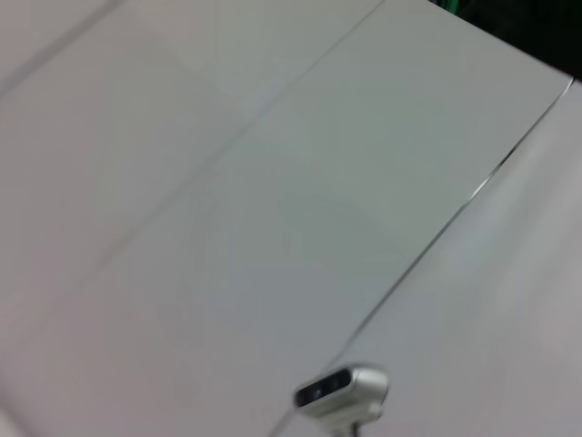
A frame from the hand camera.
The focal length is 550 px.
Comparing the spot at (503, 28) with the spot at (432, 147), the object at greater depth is the spot at (503, 28).
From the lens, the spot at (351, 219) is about 91.1 cm away.
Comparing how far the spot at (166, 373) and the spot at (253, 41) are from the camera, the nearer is the spot at (166, 373).
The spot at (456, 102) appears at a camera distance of 100.4 cm.
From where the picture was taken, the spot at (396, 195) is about 92.9 cm away.
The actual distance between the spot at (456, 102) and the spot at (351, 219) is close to 30.6 cm.
